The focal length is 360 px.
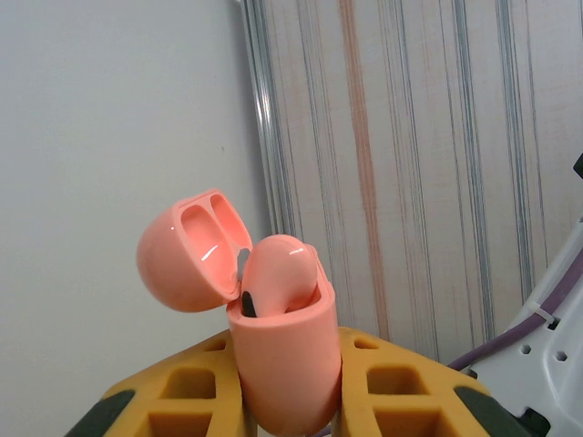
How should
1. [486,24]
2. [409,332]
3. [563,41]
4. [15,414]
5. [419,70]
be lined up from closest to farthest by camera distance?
[15,414], [563,41], [486,24], [419,70], [409,332]

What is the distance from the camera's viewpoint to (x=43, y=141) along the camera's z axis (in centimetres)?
55.3

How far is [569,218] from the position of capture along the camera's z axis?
63.1 centimetres

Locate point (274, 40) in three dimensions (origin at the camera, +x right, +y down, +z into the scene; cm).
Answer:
(-3.4, -45.5, 91.5)

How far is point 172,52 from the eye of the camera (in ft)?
2.534

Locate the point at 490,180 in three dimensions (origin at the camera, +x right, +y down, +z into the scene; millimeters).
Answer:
(398, -70, 693)

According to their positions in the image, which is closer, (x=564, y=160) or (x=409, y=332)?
(x=564, y=160)

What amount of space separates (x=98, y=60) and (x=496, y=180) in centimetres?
77.7

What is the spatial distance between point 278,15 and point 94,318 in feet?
2.663

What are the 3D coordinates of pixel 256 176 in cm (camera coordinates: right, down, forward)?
(-8.8, -11.2, 99.3)

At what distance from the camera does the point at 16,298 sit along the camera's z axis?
51.9 centimetres

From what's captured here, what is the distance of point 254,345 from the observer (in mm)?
61

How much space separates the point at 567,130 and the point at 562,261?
528mm

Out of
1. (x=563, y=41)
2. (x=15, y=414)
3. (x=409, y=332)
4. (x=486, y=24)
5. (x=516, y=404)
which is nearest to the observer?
(x=516, y=404)

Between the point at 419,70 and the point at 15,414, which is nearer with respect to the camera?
the point at 15,414

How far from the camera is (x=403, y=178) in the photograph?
78.5cm

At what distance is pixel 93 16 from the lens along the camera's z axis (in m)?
0.628

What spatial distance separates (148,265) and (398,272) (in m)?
0.807

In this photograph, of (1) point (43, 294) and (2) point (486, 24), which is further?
(2) point (486, 24)

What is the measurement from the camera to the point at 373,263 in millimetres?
847

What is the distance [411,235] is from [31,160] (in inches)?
28.55

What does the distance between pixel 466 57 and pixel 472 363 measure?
25.54 inches

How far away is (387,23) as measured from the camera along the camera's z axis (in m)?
0.761
